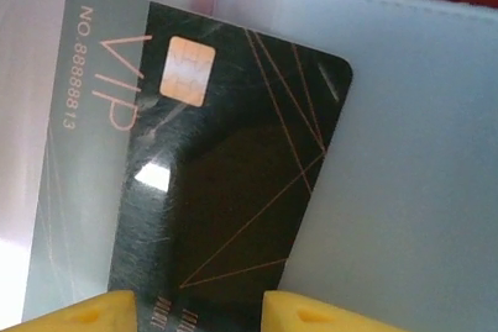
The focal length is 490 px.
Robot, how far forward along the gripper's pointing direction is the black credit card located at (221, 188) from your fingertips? Around 1.1 cm forward.
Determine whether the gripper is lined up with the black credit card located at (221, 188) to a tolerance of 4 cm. yes
